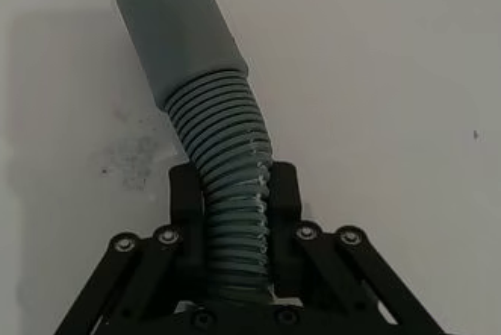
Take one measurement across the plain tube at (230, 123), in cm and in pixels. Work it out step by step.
Actual span ≈ 2.4 cm
Edges: (181, 139), (260, 114)
Apparent span = √((260 − 181)² + (139 − 114)²) = 83 px
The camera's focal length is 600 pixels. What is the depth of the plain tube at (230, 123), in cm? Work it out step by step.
Depth = focal length × actual span ÷ apparent span = 600 × 2.4 ÷ 83 = 17.3 cm
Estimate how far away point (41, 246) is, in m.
0.169
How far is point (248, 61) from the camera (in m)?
0.191
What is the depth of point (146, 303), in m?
0.133
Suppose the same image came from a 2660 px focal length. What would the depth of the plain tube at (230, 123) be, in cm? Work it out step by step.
Depth = focal length × actual span ÷ apparent span = 2660 × 2.4 ÷ 83 = 76.9 cm
